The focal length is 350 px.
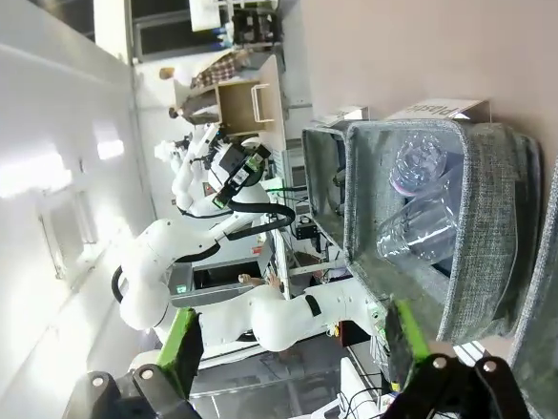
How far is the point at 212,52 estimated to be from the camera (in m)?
5.06

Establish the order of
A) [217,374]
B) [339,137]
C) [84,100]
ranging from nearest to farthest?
[339,137] < [84,100] < [217,374]

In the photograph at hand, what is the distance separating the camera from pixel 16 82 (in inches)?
83.22

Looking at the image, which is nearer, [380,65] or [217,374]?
[380,65]

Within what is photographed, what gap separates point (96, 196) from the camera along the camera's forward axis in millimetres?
3410

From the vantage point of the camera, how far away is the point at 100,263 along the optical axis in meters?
3.22

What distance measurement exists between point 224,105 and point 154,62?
3432 millimetres

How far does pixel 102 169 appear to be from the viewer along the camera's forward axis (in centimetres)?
363.4

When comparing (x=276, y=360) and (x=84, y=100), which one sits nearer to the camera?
(x=84, y=100)

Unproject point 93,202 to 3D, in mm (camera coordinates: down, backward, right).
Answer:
(-83, -3334, -1970)

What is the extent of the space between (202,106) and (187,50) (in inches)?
48.69

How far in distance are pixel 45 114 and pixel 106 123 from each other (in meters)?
1.37

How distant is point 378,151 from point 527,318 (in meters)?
0.36

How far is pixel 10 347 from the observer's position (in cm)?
165.0

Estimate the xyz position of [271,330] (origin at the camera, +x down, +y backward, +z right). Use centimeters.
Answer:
(29.3, -80.5, -1.9)

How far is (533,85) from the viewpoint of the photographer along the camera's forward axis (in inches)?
9.43

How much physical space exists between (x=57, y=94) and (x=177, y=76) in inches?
96.96

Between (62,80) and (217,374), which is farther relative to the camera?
(217,374)

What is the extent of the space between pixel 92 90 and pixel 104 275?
7.120ft

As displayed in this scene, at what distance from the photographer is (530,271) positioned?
0.27m

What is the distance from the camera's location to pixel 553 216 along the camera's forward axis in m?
0.17

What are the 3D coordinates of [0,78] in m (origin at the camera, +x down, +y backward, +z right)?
(-1.014, -1.891, -2.119)

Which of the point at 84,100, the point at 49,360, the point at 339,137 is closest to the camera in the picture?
the point at 339,137
